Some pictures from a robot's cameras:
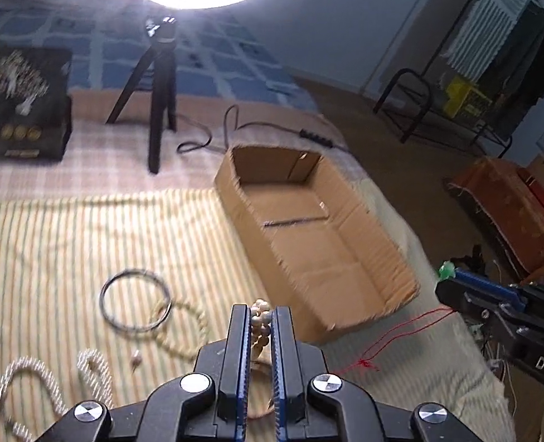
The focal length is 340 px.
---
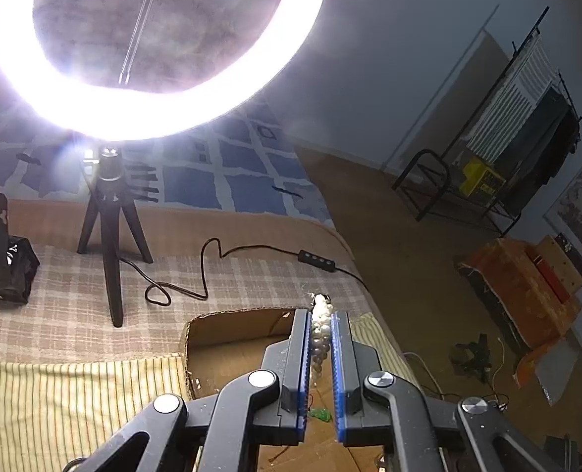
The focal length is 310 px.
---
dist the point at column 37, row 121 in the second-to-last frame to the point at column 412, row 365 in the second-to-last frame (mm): 551
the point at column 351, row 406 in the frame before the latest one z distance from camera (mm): 69
